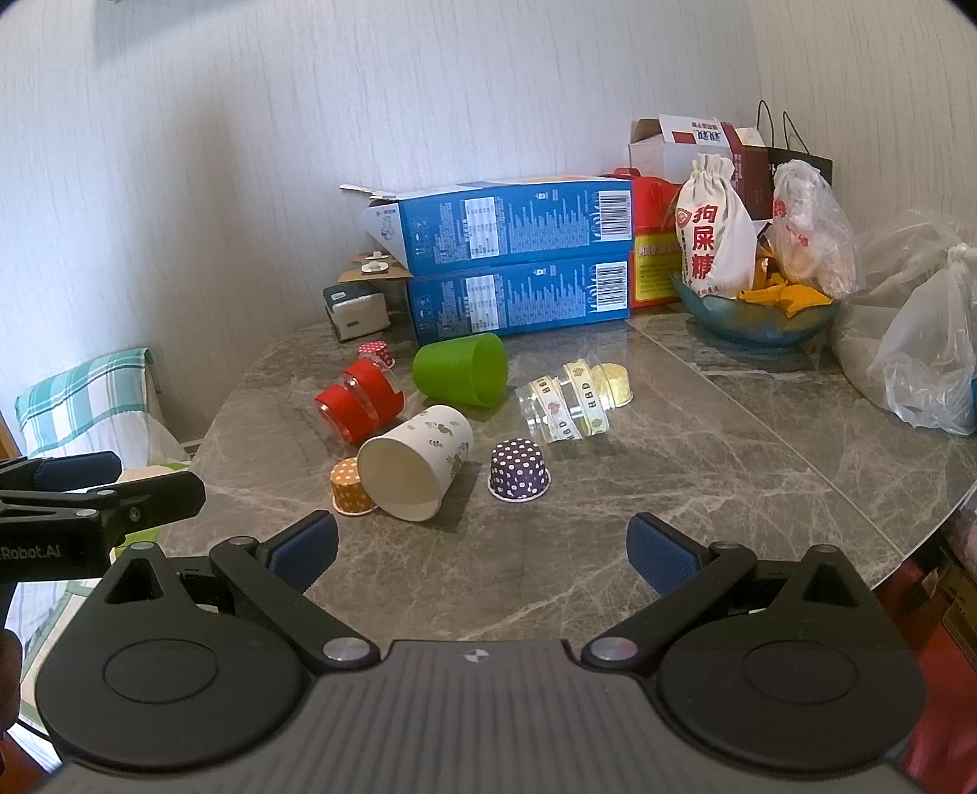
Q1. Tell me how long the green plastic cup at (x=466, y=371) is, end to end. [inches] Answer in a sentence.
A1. The real-world length of the green plastic cup at (x=466, y=371) comes to approximately 3.9 in.

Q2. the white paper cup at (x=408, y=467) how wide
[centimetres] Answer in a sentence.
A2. The white paper cup at (x=408, y=467) has a width of 6.1 cm.

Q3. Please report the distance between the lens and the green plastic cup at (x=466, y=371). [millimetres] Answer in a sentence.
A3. The distance from the camera to the green plastic cup at (x=466, y=371) is 429 mm.

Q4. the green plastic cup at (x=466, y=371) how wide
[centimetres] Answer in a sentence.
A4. The real-world width of the green plastic cup at (x=466, y=371) is close to 6.5 cm.

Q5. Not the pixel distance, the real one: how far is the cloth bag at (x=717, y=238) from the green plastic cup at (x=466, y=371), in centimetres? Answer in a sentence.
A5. The distance separating the cloth bag at (x=717, y=238) and the green plastic cup at (x=466, y=371) is roughly 34.3 cm.

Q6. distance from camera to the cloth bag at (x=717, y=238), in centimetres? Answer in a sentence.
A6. The cloth bag at (x=717, y=238) lies at roughly 46.7 cm from the camera.

